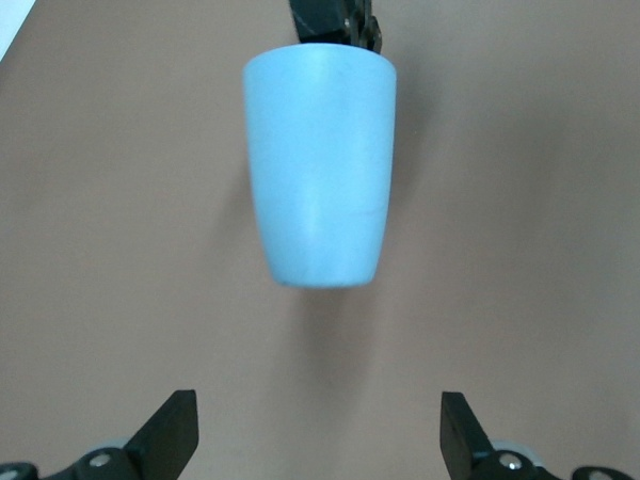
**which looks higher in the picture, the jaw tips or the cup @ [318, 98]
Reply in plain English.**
In the picture, the cup @ [318, 98] appears higher than the jaw tips.

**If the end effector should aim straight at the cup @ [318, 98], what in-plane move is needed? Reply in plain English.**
Adjust 0.2 cm left and 13.7 cm up.

